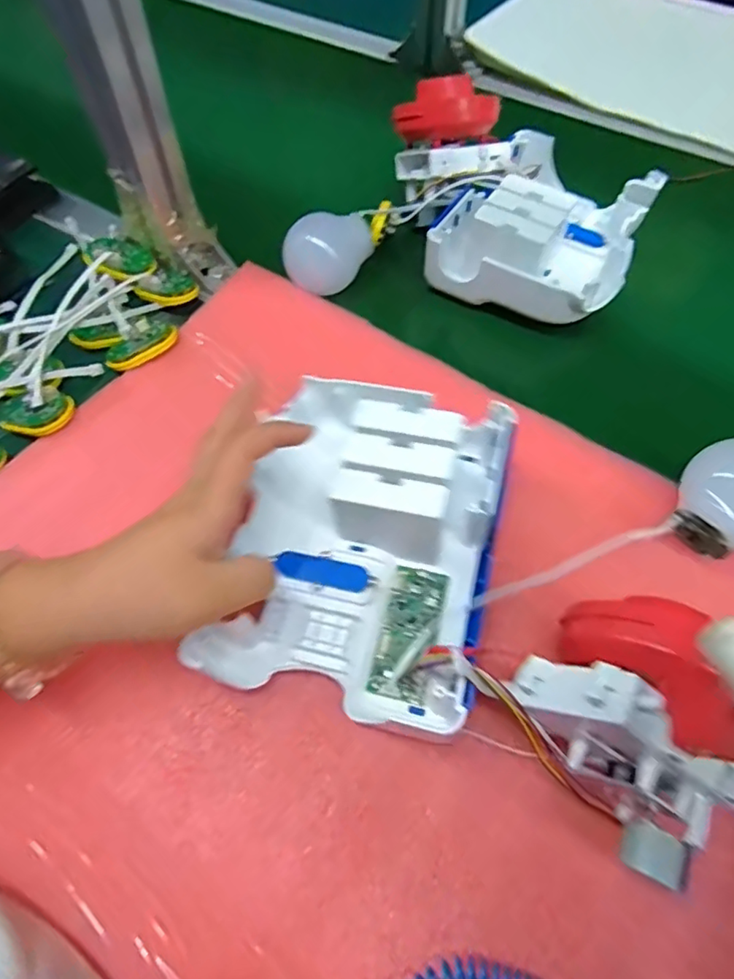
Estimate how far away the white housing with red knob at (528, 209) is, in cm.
45.4
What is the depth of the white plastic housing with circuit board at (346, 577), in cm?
30.3
